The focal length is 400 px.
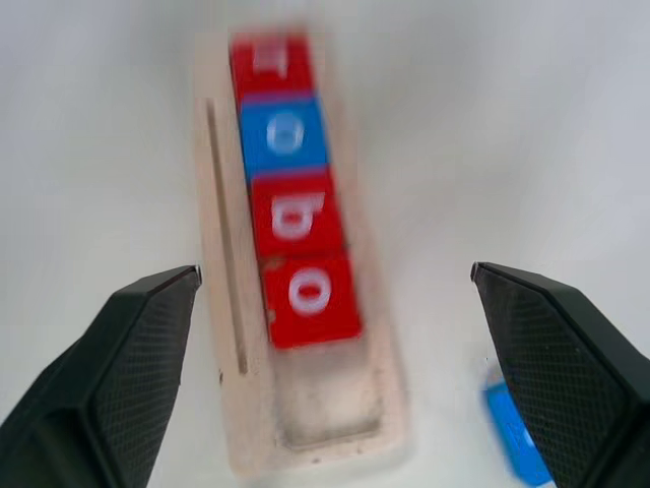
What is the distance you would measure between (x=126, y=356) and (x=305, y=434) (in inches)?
2.88

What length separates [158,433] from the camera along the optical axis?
0.077 m

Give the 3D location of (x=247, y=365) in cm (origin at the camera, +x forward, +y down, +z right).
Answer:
(12.1, 3.7, -2.2)

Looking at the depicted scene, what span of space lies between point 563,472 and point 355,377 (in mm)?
64

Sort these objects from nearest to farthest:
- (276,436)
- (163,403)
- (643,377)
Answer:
(643,377)
(163,403)
(276,436)

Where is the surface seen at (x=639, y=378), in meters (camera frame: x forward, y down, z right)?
(0.057, 0.019, 0.046)

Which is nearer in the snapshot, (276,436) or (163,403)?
(163,403)

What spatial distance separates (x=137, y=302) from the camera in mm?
72

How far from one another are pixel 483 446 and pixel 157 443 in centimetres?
10.9

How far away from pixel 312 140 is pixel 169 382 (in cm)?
8.8

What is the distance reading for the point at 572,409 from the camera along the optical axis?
0.221ft

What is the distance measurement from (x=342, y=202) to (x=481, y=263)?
57 mm

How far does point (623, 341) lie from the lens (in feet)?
0.207

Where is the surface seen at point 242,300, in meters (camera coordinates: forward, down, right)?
(0.125, 0.018, -0.024)

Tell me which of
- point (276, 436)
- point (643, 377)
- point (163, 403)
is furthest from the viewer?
point (276, 436)

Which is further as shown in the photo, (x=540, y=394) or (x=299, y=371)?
(x=299, y=371)

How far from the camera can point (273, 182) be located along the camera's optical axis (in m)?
0.131

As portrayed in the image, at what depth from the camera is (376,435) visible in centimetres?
12.1

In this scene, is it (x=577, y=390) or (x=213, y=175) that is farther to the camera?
(x=213, y=175)

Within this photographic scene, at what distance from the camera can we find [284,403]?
0.121 metres

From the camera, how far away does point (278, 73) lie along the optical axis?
0.145 meters

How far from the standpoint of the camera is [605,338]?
0.064m
